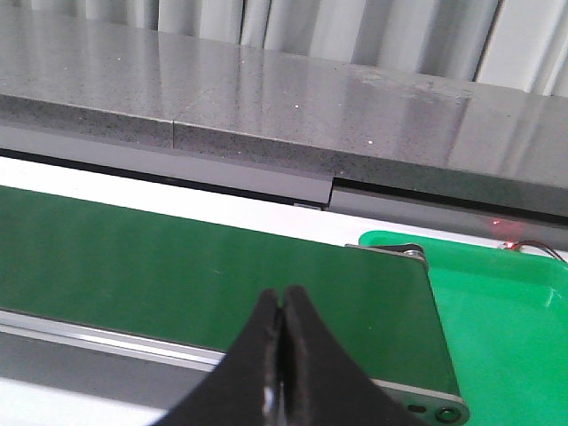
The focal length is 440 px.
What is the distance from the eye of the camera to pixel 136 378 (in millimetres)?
314

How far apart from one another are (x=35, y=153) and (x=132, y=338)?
0.434 m

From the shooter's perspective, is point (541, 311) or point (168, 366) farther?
point (541, 311)

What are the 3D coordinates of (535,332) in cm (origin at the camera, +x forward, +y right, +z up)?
(45.3, 26.1, -13.3)

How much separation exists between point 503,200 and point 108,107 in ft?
1.756

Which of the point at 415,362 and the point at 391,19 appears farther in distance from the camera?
the point at 391,19

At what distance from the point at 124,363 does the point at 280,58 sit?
884 millimetres

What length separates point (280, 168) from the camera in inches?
23.27

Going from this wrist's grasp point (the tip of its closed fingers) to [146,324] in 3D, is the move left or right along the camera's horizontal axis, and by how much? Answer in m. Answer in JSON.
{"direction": "left", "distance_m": 0.096}

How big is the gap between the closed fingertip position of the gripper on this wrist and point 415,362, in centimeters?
22.3

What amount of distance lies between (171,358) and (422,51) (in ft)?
3.425

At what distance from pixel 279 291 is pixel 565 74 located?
1094 millimetres

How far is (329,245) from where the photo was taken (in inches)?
16.39

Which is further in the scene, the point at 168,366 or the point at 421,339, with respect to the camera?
the point at 421,339

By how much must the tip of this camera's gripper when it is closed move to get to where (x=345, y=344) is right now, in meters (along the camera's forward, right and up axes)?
(0.195, 0.043, -0.069)

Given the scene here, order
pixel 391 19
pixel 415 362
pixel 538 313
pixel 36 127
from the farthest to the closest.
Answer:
pixel 391 19 → pixel 36 127 → pixel 538 313 → pixel 415 362

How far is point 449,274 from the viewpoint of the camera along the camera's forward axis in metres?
0.516

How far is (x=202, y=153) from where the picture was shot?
589 millimetres

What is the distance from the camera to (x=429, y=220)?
0.610 metres

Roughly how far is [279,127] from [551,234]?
1.303 feet

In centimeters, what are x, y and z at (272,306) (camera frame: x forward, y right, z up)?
(9.9, -0.2, -2.3)

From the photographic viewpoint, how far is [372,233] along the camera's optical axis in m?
0.518

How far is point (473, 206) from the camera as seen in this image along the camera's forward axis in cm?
60.1

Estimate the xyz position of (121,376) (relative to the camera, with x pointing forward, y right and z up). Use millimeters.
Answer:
(317, -115, -125)

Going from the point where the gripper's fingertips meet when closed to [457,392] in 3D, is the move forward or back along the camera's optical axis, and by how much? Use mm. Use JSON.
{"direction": "forward", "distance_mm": 171}

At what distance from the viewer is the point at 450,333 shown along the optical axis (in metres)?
0.433

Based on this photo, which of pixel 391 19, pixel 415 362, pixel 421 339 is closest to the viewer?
pixel 415 362
